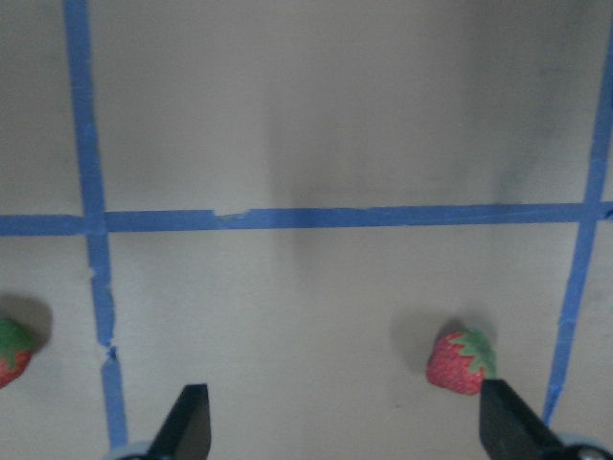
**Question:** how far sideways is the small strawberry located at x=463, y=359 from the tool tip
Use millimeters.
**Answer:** Right by 62 mm.

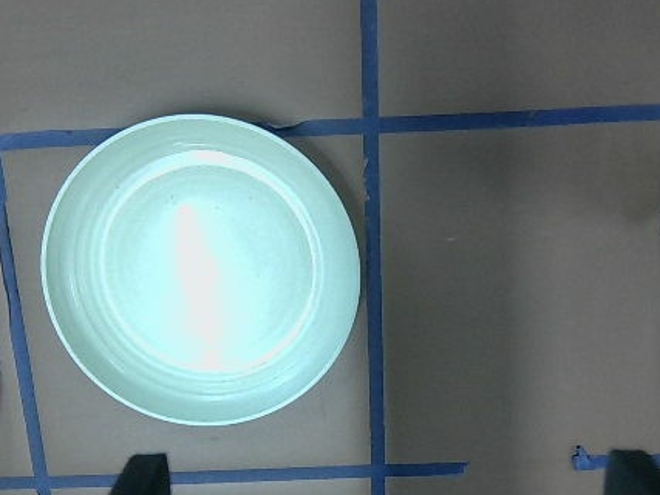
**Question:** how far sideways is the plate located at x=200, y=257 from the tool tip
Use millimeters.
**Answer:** Left by 104 mm.

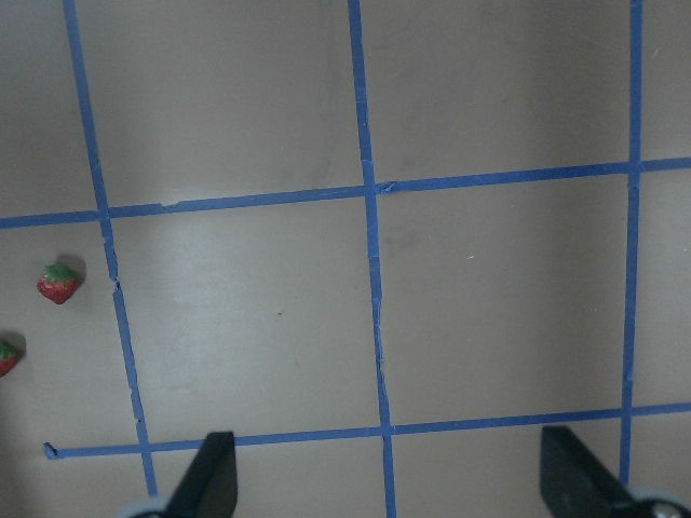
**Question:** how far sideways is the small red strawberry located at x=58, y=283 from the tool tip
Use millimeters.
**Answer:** Left by 271 mm.

